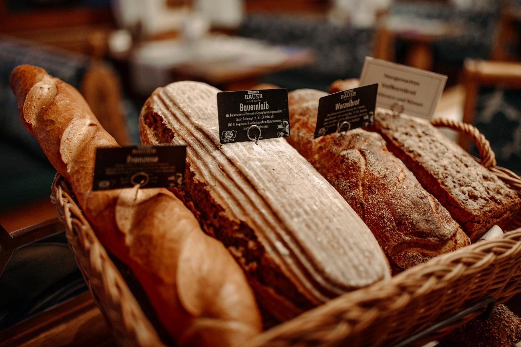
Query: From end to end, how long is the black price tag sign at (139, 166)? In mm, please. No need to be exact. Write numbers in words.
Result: ninety millimetres
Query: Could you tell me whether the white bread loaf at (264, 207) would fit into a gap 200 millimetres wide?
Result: yes
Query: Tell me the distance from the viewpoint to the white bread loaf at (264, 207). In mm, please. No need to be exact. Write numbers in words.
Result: five hundred twenty-two millimetres
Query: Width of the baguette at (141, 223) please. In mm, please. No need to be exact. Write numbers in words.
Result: eighty-three millimetres
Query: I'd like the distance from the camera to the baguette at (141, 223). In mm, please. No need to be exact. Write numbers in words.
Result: five hundred ten millimetres
